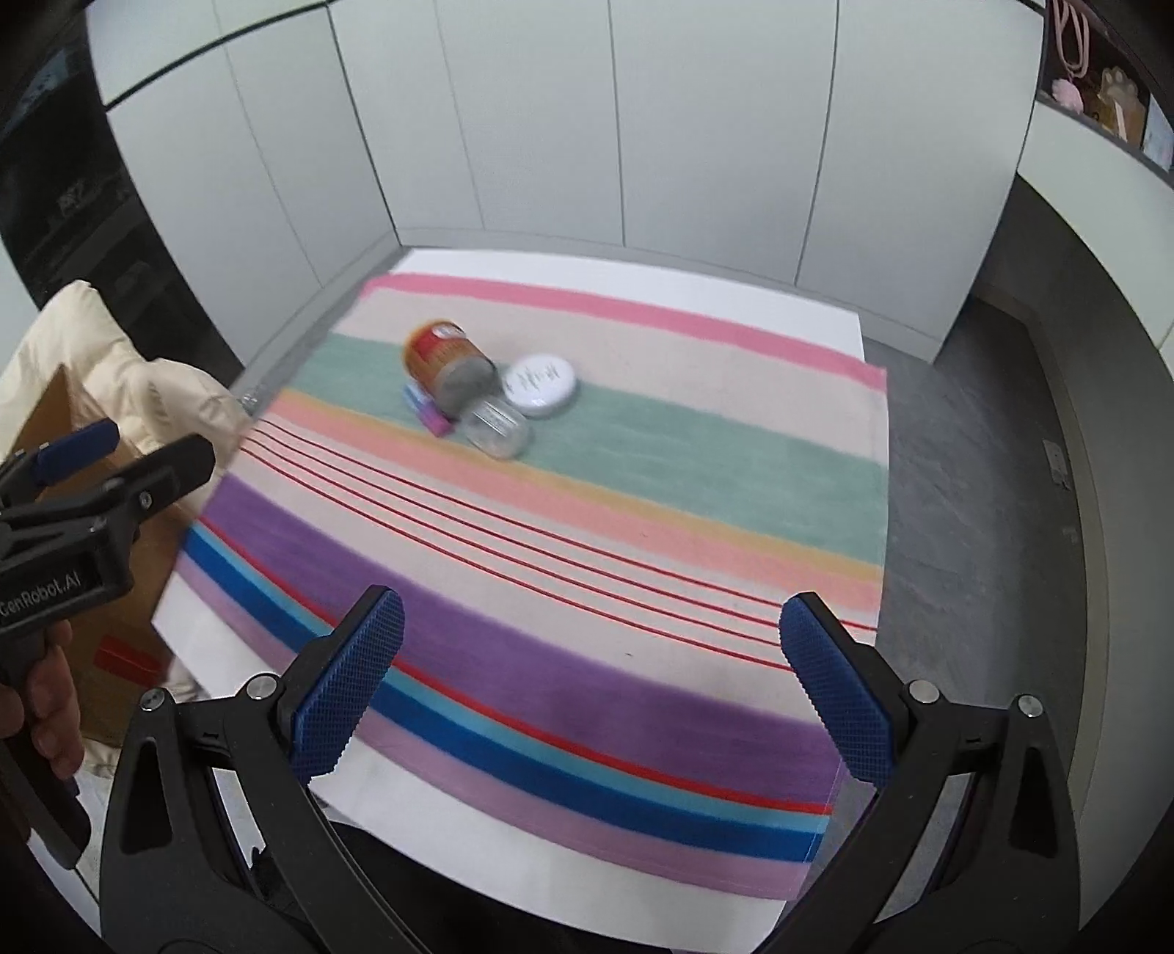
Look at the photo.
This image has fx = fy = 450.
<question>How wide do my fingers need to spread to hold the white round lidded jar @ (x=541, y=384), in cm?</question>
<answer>Approx. 5.6cm</answer>
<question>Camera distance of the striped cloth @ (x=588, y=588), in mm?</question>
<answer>Approx. 266mm</answer>
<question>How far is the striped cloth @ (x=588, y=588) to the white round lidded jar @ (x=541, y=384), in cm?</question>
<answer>Approx. 15.7cm</answer>
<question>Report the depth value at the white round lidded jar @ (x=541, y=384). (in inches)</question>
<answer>Approx. 13.3in</answer>
